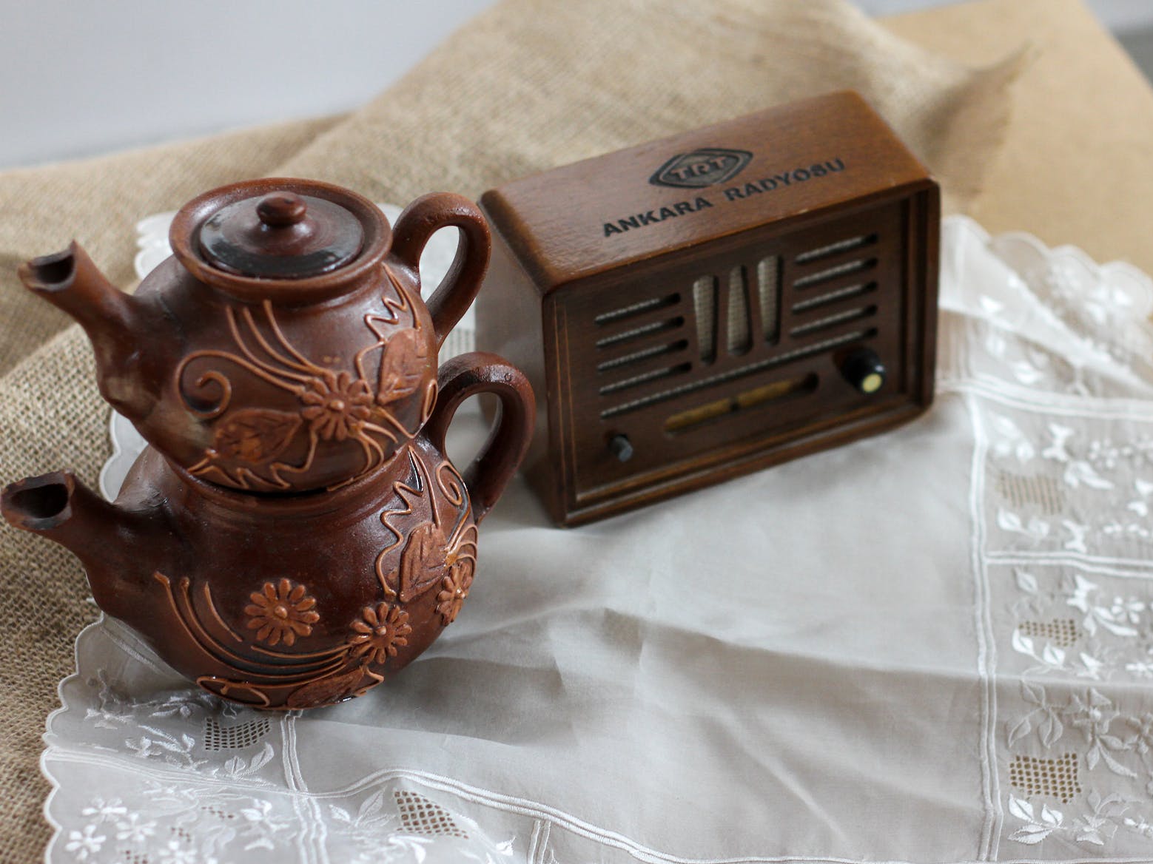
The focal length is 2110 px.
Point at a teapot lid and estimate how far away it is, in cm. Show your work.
Pixel: (281, 237)
Edges: (197, 238), (362, 234)
Span in pixels = sqrt((362 - 197)^2 + (238 - 234)^2) = 165 px
Actual span ≈ 4.8 cm
Distance from the camera = focal length * actual span / span in pixels = 2110 * 4.8 / 165 = 61.4 cm
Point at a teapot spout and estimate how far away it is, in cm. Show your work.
Pixel: (96, 320)
Edges: (56, 254), (148, 410)
Span in pixels = sqrt((148 - 56)^2 + (410 - 254)^2) = 181 px
Actual span ≈ 5.2 cm
Distance from the camera = focal length * actual span / span in pixels = 2110 * 5.2 / 181 = 60.6 cm
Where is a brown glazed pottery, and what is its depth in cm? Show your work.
Pixel: (278, 333)
Edges: (99, 358), (471, 299)
Span in pixels = sqrt((471 - 99)^2 + (358 - 299)^2) = 377 px
Actual span ≈ 10.9 cm
Distance from the camera = focal length * actual span / span in pixels = 2110 * 10.9 / 377 = 61.0 cm
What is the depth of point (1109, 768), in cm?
73.4
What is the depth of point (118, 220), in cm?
89.6
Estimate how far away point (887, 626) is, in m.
0.77
